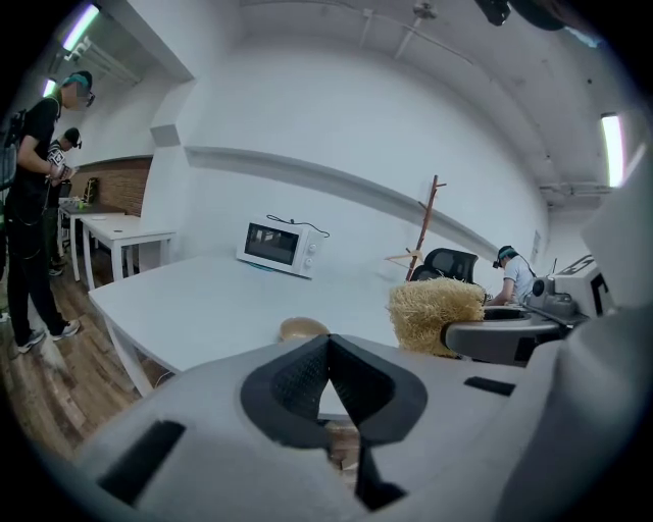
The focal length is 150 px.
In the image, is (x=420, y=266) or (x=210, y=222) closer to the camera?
(x=420, y=266)

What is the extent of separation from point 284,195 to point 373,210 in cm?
74.2

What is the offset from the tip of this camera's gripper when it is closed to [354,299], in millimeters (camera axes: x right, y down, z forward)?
(125, 132, 600)

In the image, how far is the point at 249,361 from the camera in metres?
0.069

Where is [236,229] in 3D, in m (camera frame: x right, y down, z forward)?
(-0.755, -0.255, 1.169)

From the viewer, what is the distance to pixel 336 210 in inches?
47.11

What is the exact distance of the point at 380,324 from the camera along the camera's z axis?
0.530m

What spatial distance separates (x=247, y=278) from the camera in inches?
23.51

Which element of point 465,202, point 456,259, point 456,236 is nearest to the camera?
point 456,259

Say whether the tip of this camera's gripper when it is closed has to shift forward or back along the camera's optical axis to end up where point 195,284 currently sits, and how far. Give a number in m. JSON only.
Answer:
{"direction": "forward", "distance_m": 0.306}

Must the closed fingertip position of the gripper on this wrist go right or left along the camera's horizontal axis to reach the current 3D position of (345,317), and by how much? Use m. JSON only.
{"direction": "right", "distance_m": 0.059}

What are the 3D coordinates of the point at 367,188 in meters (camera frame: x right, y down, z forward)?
(0.337, -0.590, 1.165)

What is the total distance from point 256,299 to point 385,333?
0.447m

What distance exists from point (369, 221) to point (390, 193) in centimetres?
28.7

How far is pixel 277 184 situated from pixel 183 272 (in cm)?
96.0

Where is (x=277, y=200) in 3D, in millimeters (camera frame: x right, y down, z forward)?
(-396, -482, 1155)

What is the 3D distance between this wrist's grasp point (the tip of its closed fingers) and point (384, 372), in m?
0.054

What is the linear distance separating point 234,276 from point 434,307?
2.167 ft

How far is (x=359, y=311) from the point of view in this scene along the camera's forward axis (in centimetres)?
60.0

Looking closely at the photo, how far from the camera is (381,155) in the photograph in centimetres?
100.4

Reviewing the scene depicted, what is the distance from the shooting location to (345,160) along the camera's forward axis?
997 millimetres

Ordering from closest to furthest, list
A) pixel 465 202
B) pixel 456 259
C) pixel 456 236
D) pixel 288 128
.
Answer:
pixel 456 259
pixel 288 128
pixel 465 202
pixel 456 236

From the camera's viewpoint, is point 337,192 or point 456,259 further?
point 337,192

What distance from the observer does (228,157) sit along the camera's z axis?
3.453 ft

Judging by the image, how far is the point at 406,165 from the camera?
102.9 centimetres

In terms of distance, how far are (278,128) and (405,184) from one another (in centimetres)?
106.3

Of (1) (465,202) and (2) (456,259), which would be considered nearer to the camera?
(2) (456,259)
